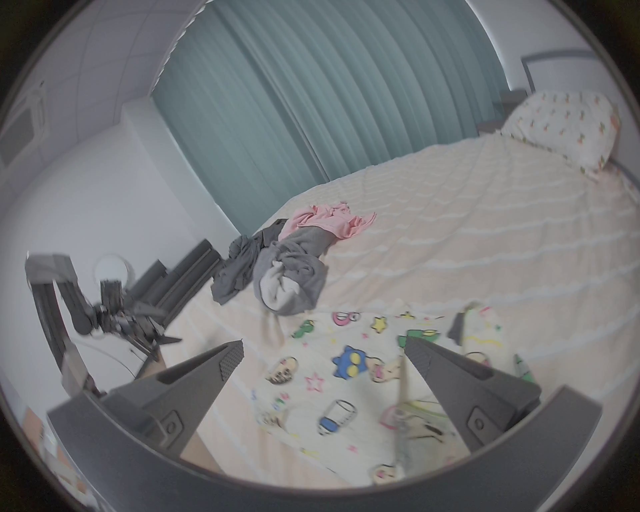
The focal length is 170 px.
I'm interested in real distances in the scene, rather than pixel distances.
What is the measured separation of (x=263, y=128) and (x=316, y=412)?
1880 mm

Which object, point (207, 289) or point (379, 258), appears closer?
point (379, 258)

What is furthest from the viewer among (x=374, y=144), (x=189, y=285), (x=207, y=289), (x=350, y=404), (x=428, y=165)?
(x=189, y=285)

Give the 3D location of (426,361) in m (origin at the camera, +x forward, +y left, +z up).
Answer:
(0.068, -0.052, -0.051)

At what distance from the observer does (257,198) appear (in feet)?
6.324

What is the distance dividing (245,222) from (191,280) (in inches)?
40.97

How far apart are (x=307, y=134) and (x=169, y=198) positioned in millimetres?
1890

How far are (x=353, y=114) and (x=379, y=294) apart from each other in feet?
4.590

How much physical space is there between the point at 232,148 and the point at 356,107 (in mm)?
1340

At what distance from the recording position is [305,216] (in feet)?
1.765

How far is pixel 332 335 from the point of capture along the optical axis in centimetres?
21.5

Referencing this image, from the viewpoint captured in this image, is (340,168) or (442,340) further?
(340,168)

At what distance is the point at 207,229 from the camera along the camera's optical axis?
2094mm

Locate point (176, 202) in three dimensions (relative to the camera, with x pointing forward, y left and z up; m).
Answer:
(1.781, 1.855, 0.703)

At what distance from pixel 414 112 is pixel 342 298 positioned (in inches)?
55.42

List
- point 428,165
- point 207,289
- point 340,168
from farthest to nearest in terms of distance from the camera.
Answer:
1. point 340,168
2. point 207,289
3. point 428,165

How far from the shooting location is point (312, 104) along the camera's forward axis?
1.097m

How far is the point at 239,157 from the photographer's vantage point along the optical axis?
1620 mm

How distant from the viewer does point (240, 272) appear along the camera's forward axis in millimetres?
555

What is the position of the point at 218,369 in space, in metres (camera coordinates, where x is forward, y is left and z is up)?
(0.065, 0.047, -0.053)

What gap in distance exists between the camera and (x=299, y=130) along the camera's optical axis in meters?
1.263

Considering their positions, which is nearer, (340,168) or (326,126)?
(326,126)

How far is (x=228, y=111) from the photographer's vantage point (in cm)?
128.4
